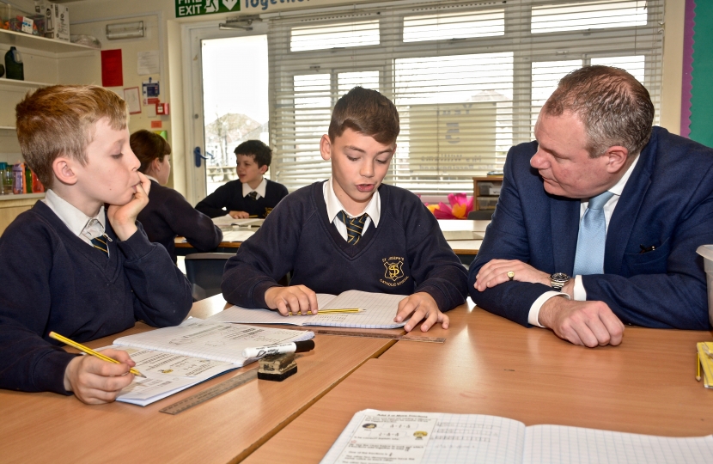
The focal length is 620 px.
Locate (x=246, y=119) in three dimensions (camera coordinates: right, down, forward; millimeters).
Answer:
(-1049, -1066, 5895)

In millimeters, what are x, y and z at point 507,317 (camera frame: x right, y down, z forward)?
(356, 202, 1465)

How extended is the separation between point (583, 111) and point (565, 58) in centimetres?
369

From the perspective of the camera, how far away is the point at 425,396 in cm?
94

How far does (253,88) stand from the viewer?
5848mm

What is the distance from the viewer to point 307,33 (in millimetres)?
5527

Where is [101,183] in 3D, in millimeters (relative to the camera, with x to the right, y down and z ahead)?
(-564, -107, 1373)

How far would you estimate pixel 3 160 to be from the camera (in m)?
5.43

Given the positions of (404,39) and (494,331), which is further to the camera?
(404,39)

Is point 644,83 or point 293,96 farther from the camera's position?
point 293,96

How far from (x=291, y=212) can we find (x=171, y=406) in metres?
1.04

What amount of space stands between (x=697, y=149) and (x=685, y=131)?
3.29 metres

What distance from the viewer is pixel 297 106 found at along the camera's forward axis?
18.5 feet

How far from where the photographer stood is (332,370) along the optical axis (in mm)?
1086

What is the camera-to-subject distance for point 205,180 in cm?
598

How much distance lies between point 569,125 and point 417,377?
0.83 meters

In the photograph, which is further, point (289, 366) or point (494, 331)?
point (494, 331)

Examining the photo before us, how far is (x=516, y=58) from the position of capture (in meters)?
5.02

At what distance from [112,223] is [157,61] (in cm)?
479

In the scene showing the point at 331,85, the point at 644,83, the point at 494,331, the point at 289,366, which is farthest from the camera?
the point at 331,85

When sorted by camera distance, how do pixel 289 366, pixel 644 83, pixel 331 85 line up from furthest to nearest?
pixel 331 85 > pixel 644 83 > pixel 289 366

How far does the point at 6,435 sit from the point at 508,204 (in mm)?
1366

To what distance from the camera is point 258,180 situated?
4.93 m
